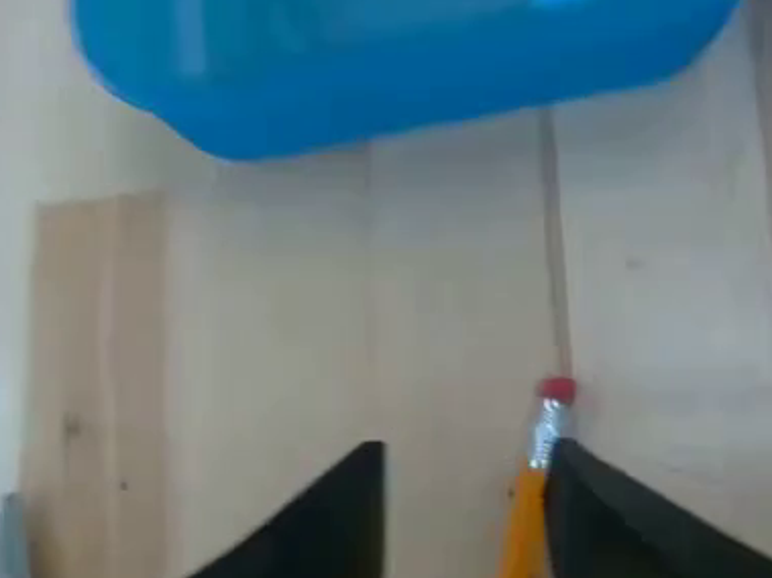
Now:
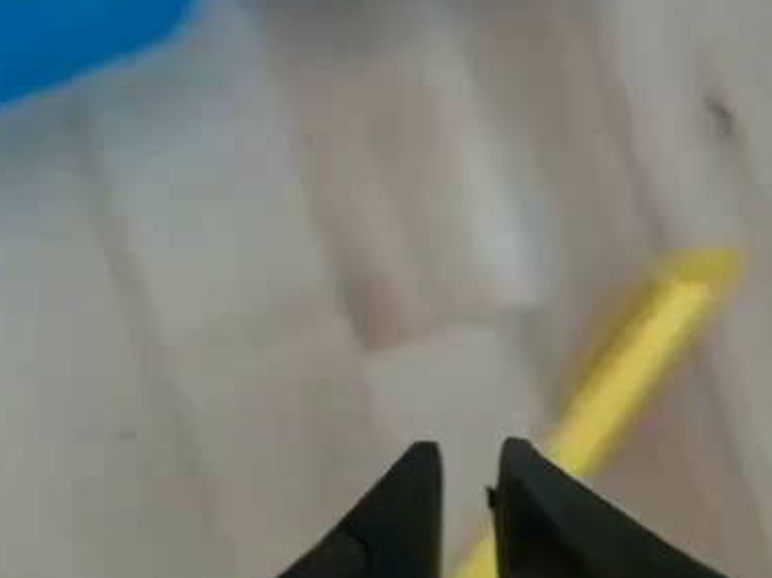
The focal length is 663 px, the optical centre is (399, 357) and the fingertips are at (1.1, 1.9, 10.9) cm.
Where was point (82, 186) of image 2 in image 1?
[555, 207]
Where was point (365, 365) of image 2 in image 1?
out of view
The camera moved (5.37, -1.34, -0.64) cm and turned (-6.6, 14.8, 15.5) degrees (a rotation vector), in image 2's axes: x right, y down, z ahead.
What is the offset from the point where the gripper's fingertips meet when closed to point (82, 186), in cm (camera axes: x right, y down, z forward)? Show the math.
In image 1: (555, 207)
Lens distortion: small
Without the rotation = (555, 207) rotated by (6.6, -14.8, -15.5) degrees = (329, 114)
Shift in x = 329 - 82 = 247 px
Pixels from centre = 329 - 399 = -70 px
Depth = (focal length × move right - pixels from centre × move ahead) / shift = (663 × 5.37 - (-70) × (-0.64)) / 247 = (3560.31 - 44.8) / 247 = 3515.51 / 247 = 14.2 cm
Right of the camera = (x - centre x) × depth / focal length = (82 - 399) × 14.2 / 663 = -6.8 cm
Down from the camera = (y - centre y) × depth / focal length = (186 - 357) × 14.2 / 663 = -3.7 cm
From the fingertips = (right, down, depth) - fingertips = (-6.8, -3.7, 14.2) - (1.1, 1.9, 10.9) = (-7.9, -5.6, 3.3) cm
Between the fingers? no
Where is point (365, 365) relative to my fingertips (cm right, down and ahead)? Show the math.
In image 1: out of view, so can't triangulate
Depth by eye ≈ 15.5 cm
Right of the camera = (x - centre x) × depth / focal length = (365 - 399) × 15.5 / 663 = -0.8 cm
Down from the camera = (y - centre y) × depth / focal length = (365 - 357) × 15.5 / 663 = 0.2 cm
From the fingertips = (right, down, depth) - fingertips = (-0.8, 0.2, 15.5) - (1.1, 1.9, 10.9) = (-1.9, -1.7, 4.6) cm
Between the fingers? no
